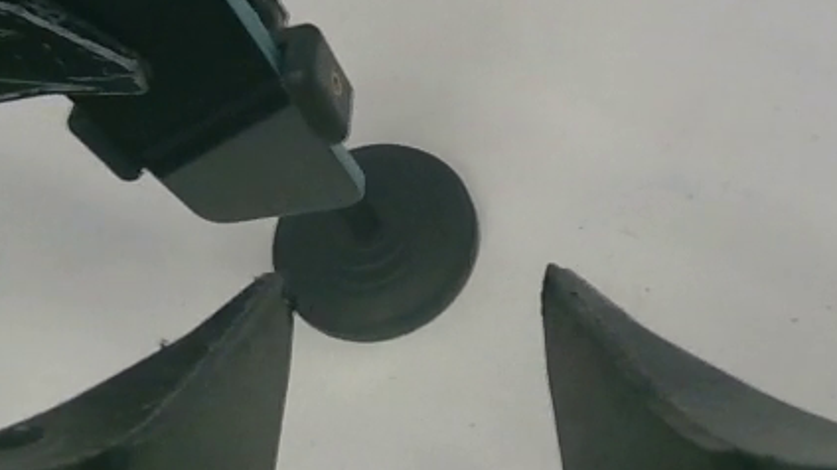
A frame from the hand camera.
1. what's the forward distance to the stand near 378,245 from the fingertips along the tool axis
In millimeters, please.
150 millimeters.
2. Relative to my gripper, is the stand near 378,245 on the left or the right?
Left.
